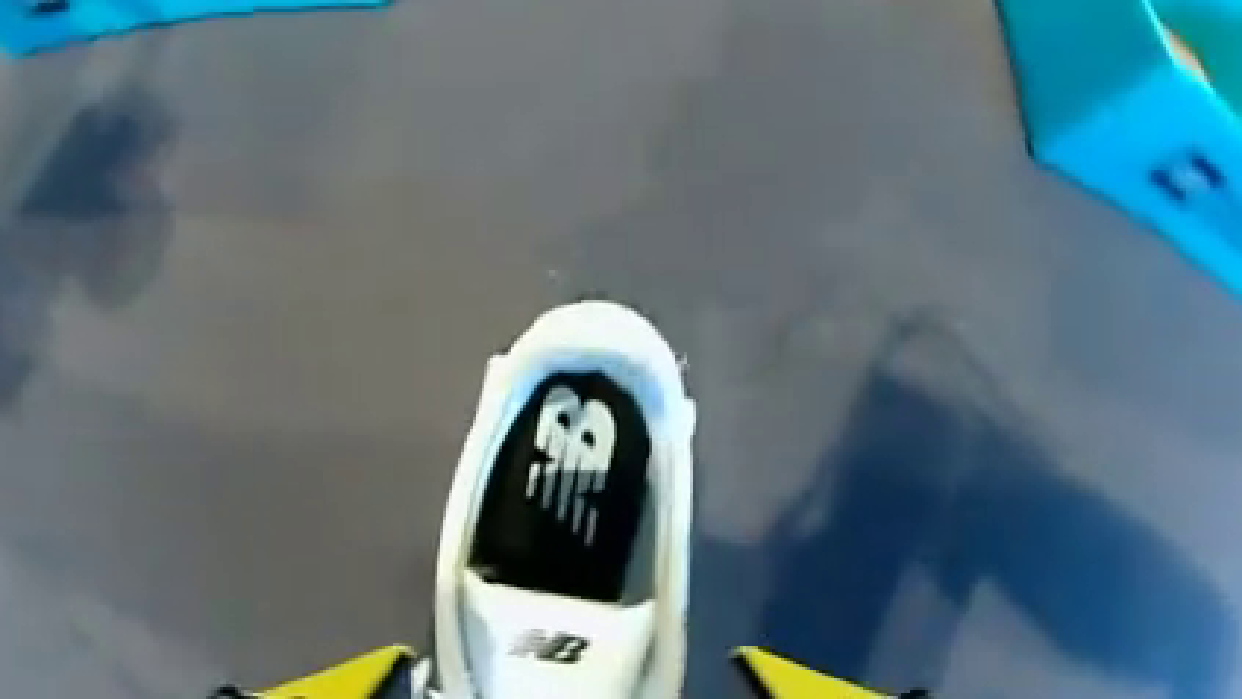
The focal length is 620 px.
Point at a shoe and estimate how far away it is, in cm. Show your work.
Location: (550, 682)
Edges: (435, 605), (682, 656)
Size in pixels = sqrt((682 - 435)^2 + (656 - 605)^2) = 252 px
Physical size ≈ 7.7 cm
Depth = focal length * physical size / size in pixels = 620 * 7.7 / 252 = 18.9 cm
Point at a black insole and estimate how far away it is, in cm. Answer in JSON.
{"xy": [565, 500], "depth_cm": 23.5}
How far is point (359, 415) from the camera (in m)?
0.272
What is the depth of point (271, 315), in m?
0.273
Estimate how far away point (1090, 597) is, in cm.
27.9
